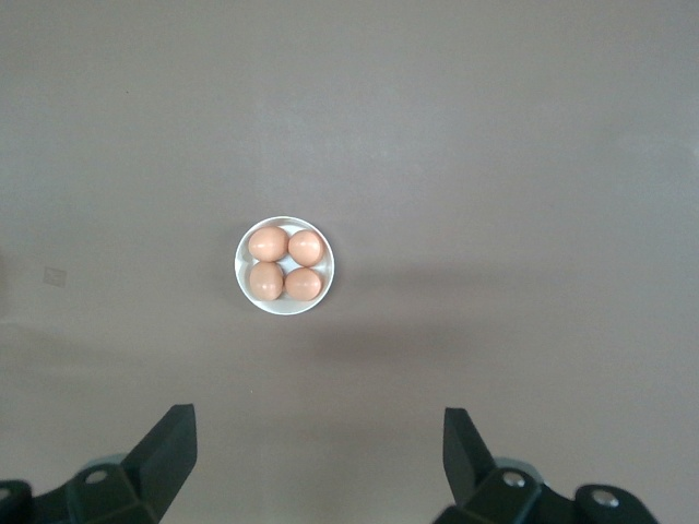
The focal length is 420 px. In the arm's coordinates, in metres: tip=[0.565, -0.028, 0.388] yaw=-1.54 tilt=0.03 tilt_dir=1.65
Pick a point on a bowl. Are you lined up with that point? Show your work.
Bowl: at (285, 305)
Spot straight below the gripper: (348, 274)
Error right in the picture ≈ -0.077 m
Error up in the picture ≈ -0.032 m
Picture right, in the arm's axes = (cos(yaw), sin(yaw)) = (cos(-1.54), sin(-1.54)) = (0.031, -1.000)
Picture up, in the arm's axes = (-sin(yaw), cos(yaw)) = (1.000, 0.031)
Move = error right * picture right + error up * picture up = -0.077 * (0.031, -1.000) + (-0.032) * (1.000, 0.031) = (-0.034, 0.076) m
New position = tip + move = (0.565, -0.028) + (-0.034, 0.076) = (0.531, 0.048) m
Length of the move = sqrt((-0.034)^2 + 0.076^2) = 0.083 m
Lined up (within 0.02 m)? 0.083 >= 0.02, so no
